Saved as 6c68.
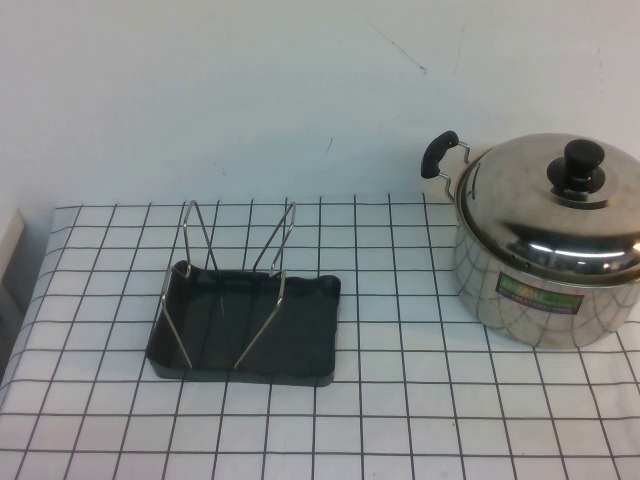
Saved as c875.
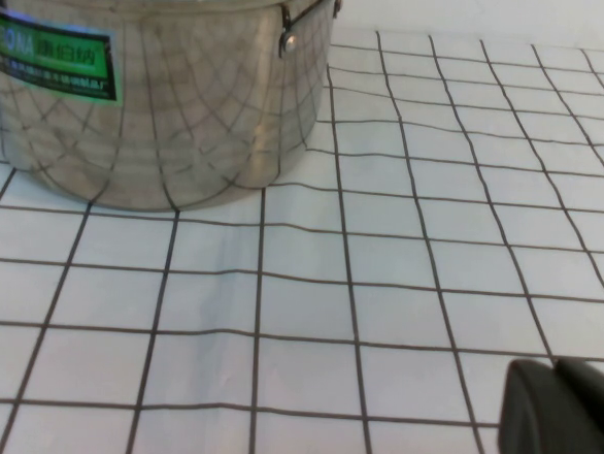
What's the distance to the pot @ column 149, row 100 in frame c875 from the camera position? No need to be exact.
about 30 cm
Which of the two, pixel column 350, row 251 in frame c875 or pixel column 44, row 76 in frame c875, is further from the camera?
pixel column 350, row 251 in frame c875
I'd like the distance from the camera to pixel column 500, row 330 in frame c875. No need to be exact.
about 32 cm
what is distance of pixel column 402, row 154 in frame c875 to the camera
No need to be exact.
about 43 cm
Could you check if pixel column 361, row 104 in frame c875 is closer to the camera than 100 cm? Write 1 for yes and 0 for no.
1
